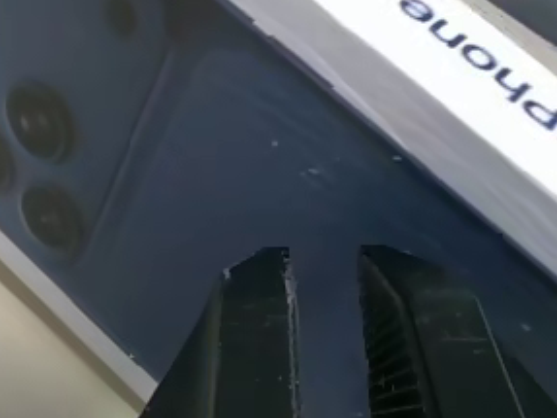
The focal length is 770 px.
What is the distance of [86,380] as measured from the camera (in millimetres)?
162

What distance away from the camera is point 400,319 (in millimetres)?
83

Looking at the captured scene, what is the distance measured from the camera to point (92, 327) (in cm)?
16.3

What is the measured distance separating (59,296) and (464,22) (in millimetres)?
103

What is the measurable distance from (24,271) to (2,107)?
4.1cm

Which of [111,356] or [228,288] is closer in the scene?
[228,288]

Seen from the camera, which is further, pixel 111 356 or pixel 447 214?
pixel 111 356

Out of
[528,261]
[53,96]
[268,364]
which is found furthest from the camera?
[53,96]

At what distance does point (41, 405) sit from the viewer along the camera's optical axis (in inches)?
6.04

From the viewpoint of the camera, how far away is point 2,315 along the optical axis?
0.543ft

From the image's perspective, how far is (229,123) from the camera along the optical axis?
116 mm

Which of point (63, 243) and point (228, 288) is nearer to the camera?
point (228, 288)

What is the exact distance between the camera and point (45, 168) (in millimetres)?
146

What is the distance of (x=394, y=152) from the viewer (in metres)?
0.10

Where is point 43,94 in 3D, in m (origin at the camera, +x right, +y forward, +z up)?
(-0.042, 0.137, 0.021)

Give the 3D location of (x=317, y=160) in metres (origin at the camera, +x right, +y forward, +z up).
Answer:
(0.005, 0.110, 0.007)

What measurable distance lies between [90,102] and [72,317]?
56mm

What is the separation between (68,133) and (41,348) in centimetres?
5.3

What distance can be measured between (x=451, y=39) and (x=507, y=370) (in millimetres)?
50

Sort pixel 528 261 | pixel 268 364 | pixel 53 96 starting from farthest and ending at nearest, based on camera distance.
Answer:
1. pixel 53 96
2. pixel 528 261
3. pixel 268 364

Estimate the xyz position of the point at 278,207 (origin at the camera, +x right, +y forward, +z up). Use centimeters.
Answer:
(0.0, 11.7, 0.0)

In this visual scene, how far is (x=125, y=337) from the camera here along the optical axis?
156 mm
